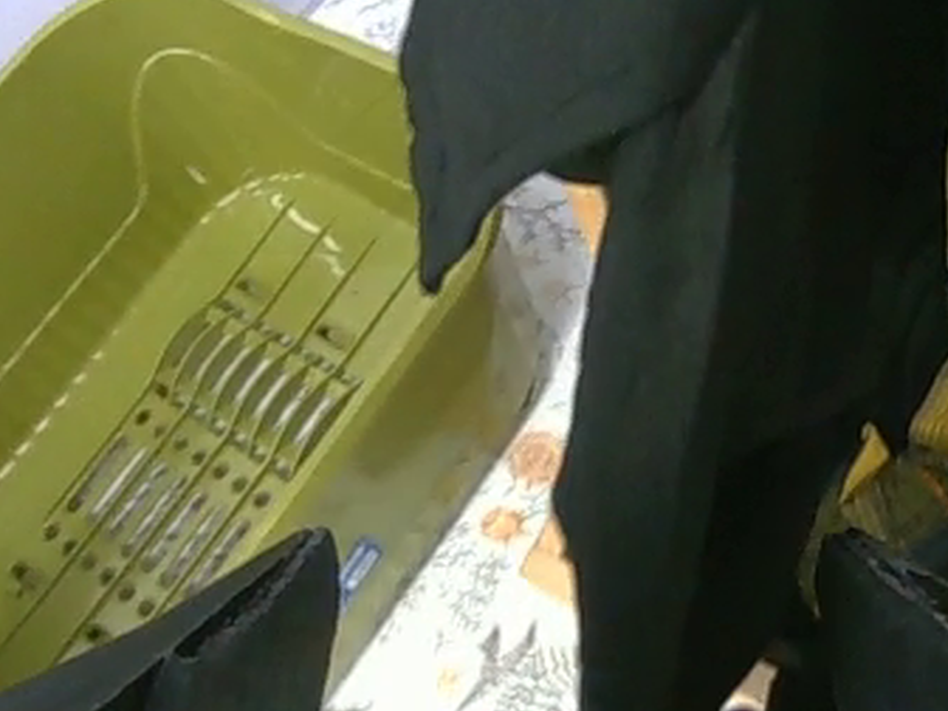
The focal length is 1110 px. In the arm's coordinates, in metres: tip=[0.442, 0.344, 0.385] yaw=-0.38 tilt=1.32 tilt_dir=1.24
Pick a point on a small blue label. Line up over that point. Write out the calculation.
Small blue label: pixel (362, 554)
Where the gripper would land: (577, 548)
Gap right in the image ≈ -0.160 m
Gap up in the image ≈ 0.102 m
Image right, in the arm's axes = (cos(yaw), sin(yaw)) = (cos(-0.38), sin(-0.38)) = (0.929, -0.371)
Image up, in the arm's axes = (-sin(yaw), cos(yaw)) = (0.371, 0.929)
Move = gap right · image right + gap up · image up = -0.160 · (0.929, -0.371) + 0.102 · (0.371, 0.929) = (-0.111, 0.154) m
Goal = tip + move = (0.442, 0.344) + (-0.111, 0.154) = (0.331, 0.498) m
Length of the move = √((-0.111)² + 0.154²) = 0.190 m
Already lined up (within 0.02 m)? 0.190 ≥ 0.02, so no
